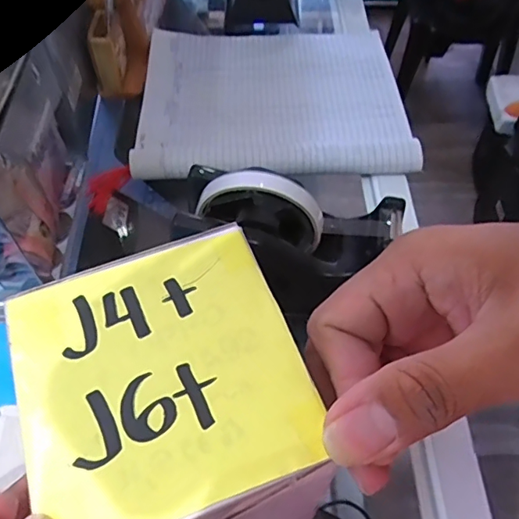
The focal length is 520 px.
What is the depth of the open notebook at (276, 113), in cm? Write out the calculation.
Edges: (129, 156), (423, 156)
Actual size ≈ 28.7 cm
Apparent size = 423 - 129 = 294 px
Depth = focal length × actual size / apparent size = 520 × 28.7 / 294 = 50.8 cm
